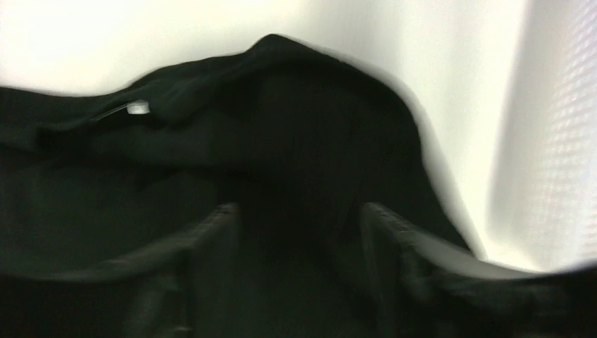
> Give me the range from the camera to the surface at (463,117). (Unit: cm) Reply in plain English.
The surface at (463,117) has a depth from the camera of 27.9 cm.
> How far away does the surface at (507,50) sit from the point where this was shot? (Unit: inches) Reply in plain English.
From the lens, the surface at (507,50) is about 10.7 in away.
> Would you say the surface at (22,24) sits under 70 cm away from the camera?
yes
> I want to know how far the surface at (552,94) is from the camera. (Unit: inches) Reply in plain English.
Seen from the camera, the surface at (552,94) lies at a depth of 10.6 in.
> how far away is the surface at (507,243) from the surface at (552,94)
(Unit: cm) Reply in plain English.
The Euclidean distance from the surface at (552,94) to the surface at (507,243) measures 14.0 cm.
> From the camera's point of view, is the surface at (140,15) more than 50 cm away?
no
